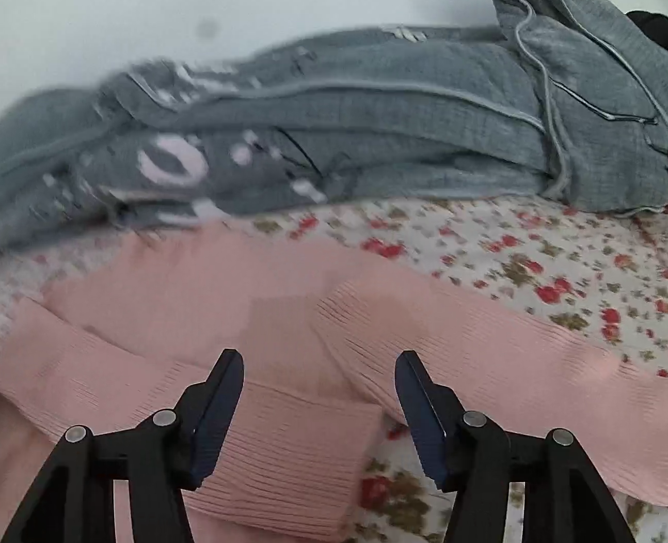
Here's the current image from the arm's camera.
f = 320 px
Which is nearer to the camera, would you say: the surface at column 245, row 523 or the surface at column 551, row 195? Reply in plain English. Closer: the surface at column 245, row 523
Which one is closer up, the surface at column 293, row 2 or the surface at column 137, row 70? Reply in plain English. That's the surface at column 137, row 70.
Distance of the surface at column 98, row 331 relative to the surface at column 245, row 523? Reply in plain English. It comes to 222 mm.
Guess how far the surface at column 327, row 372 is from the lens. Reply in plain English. About 171 mm.
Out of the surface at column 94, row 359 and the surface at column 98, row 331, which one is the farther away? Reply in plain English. The surface at column 98, row 331 is further.
